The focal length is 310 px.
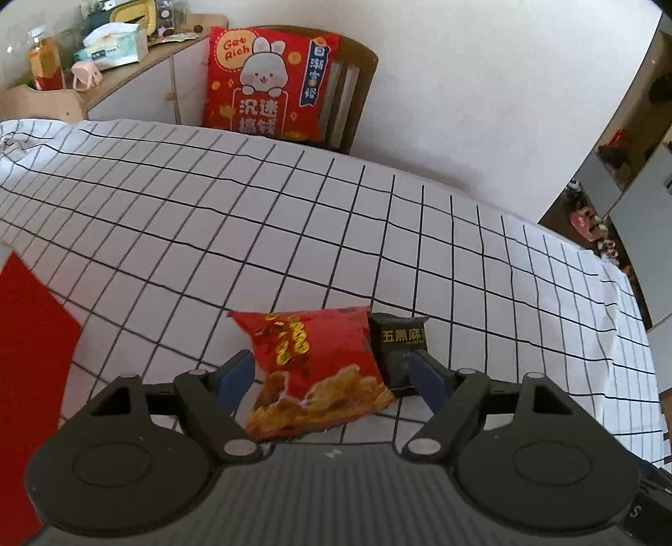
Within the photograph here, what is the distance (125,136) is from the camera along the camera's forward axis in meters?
0.339

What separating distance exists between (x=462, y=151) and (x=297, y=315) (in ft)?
3.185

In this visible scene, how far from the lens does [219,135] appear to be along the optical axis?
35.8 centimetres

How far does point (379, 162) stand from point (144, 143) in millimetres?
828

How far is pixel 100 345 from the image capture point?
0.650 ft

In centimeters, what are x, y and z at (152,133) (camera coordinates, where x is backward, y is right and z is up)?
(-34.7, -25.2, 20.4)

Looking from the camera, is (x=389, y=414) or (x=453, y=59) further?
(x=453, y=59)

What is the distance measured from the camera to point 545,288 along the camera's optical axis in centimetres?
31.2

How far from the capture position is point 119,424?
5.8 cm

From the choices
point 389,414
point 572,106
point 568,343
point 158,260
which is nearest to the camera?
point 389,414

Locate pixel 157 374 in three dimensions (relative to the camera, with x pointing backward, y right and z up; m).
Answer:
(-0.198, -0.130, -0.069)

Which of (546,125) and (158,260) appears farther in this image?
(546,125)

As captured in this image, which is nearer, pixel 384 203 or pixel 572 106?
pixel 384 203

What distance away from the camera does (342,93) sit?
78.2 centimetres

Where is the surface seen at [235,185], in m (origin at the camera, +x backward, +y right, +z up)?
(-0.313, -0.105, 0.102)

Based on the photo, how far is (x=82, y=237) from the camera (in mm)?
245

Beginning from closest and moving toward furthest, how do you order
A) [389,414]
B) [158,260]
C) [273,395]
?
[273,395] → [389,414] → [158,260]

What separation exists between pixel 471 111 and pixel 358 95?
1.177 ft

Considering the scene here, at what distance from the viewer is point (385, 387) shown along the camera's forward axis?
0.183 metres

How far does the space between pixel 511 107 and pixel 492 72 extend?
0.132 meters

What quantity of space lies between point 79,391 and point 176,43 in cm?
78.6

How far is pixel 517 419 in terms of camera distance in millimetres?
63

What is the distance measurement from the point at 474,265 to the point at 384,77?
747 mm
